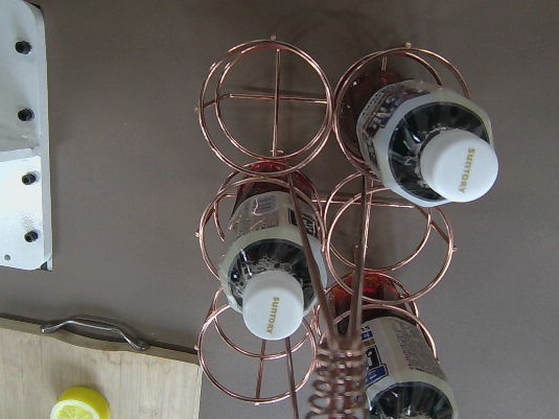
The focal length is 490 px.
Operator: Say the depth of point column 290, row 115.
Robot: about 42.9 cm
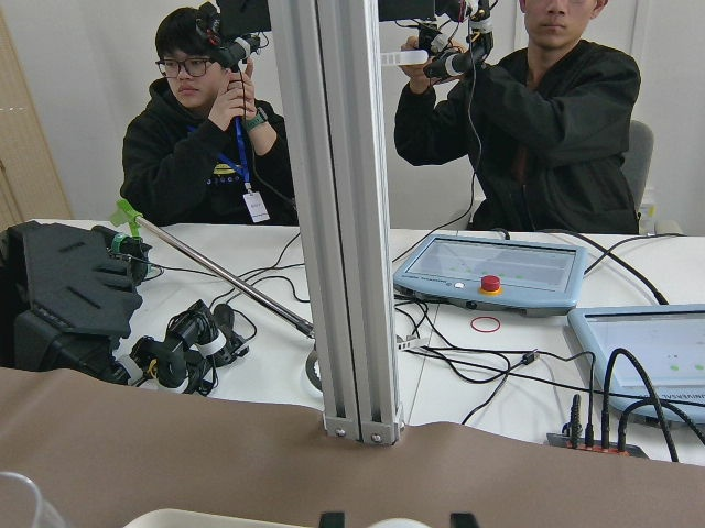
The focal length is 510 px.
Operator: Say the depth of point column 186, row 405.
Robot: about 51.5 cm
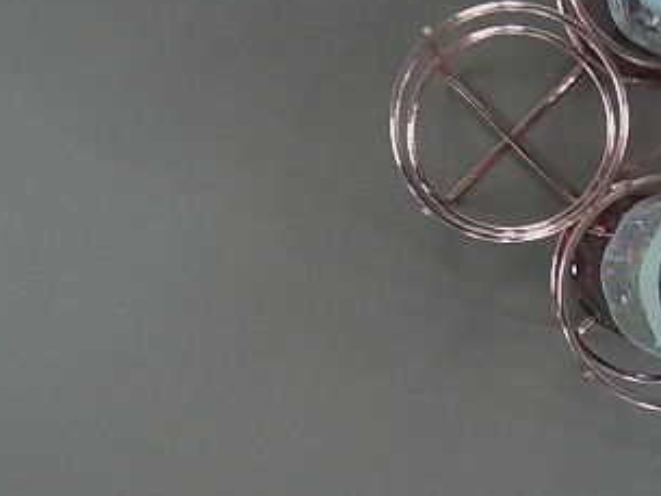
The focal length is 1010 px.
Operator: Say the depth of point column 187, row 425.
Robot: about 45.7 cm
